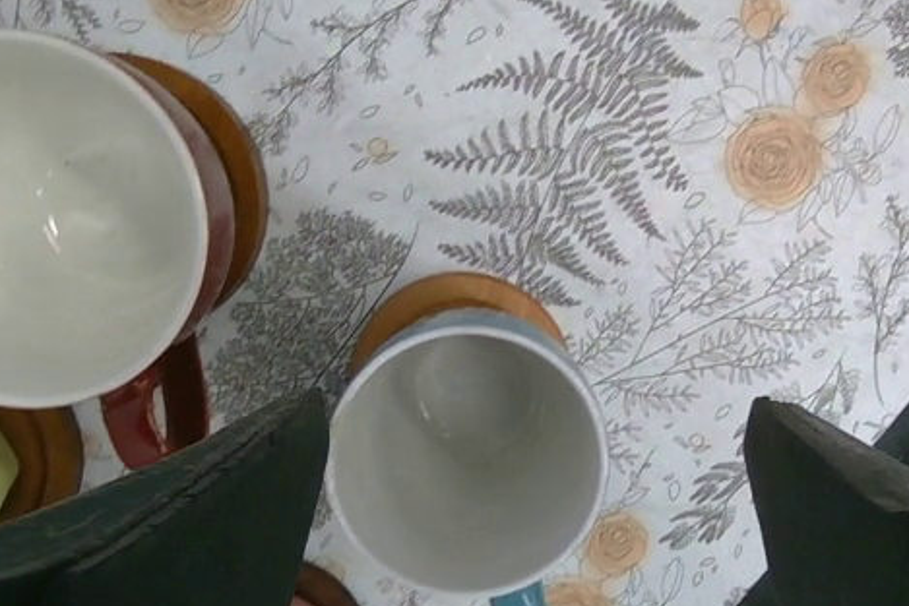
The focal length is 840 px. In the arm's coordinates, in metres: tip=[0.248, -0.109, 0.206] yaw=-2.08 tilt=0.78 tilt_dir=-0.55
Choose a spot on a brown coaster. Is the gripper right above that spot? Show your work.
Brown coaster: at (43, 432)
Going straight down, the gripper lands at: (527, 354)
Offset right in the image ≈ -0.193 m
Offset up in the image ≈ -0.046 m
Image right, in the arm's axes = (cos(yaw), sin(yaw)) = (cos(-2.08), sin(-2.08)) = (-0.487, -0.873)
Image up, in the arm's axes = (-sin(yaw), cos(yaw)) = (0.873, -0.487)
Move = offset right × image right + offset up × image up = -0.193 × (-0.487, -0.873) + (-0.046) × (0.873, -0.487) = (0.054, 0.191) m
Target = tip + move = (0.248, -0.109) + (0.054, 0.191) = (0.302, 0.082) m
Length of the move = √(0.054² + 0.191²) = 0.198 m
Lined up (within 0.02 m)? 0.198 ≥ 0.02, so no
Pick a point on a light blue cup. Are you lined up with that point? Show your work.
Light blue cup: at (466, 467)
Going straight down, the gripper lands at: (527, 354)
Offset right in the image ≈ -0.022 m
Offset up in the image ≈ -0.057 m
Image right, in the arm's axes = (cos(yaw), sin(yaw)) = (cos(-2.08), sin(-2.08)) = (-0.487, -0.873)
Image up, in the arm's axes = (-sin(yaw), cos(yaw)) = (0.873, -0.487)
Move = offset right × image right + offset up × image up = -0.022 × (-0.487, -0.873) + (-0.057) × (0.873, -0.487) = (-0.039, 0.047) m
Target = tip + move = (0.248, -0.109) + (-0.039, 0.047) = (0.209, -0.062) m
Length of the move = √((-0.039)² + 0.047²) = 0.061 m
Lined up (within 0.02 m)? 0.061 ≥ 0.02, so no
